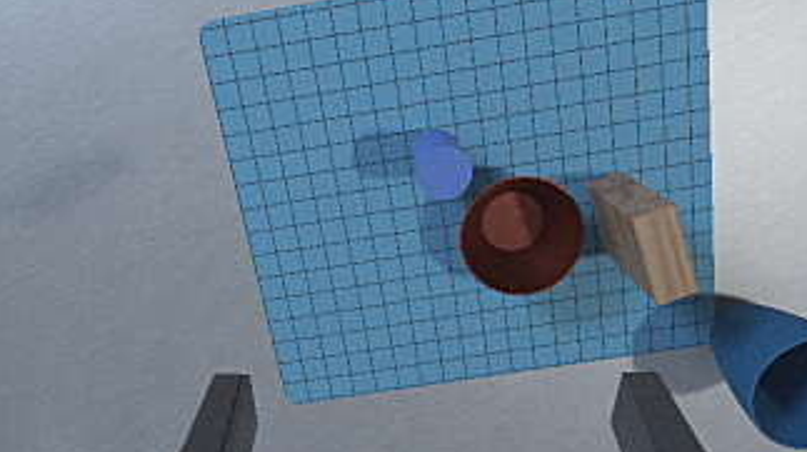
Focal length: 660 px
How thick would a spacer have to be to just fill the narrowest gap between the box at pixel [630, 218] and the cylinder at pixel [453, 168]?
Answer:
11.0 cm
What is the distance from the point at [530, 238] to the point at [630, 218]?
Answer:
12.9 cm
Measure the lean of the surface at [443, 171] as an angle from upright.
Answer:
90°
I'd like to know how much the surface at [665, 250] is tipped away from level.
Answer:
0°
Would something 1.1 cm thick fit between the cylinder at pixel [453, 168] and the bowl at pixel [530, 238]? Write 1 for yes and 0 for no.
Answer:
1
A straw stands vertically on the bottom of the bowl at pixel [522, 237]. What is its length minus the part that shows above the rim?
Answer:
4.7 cm
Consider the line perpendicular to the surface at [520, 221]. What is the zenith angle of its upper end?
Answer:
0°
